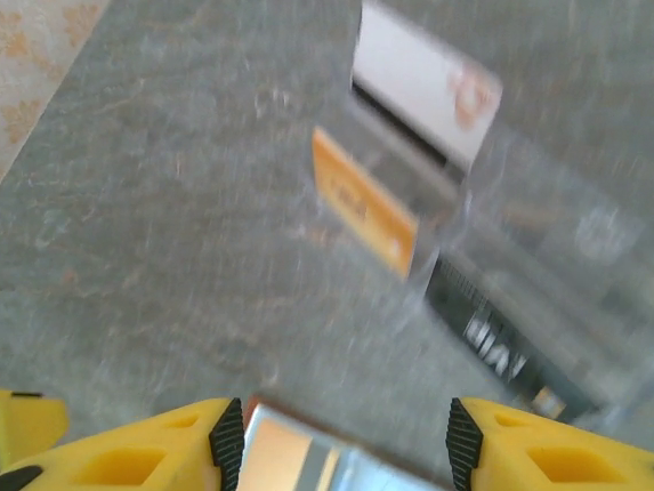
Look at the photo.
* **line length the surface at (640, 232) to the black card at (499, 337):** 111 millimeters
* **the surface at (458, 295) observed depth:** 205 millimeters
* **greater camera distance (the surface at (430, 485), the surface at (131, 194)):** the surface at (131, 194)
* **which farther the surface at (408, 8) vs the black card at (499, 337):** the surface at (408, 8)
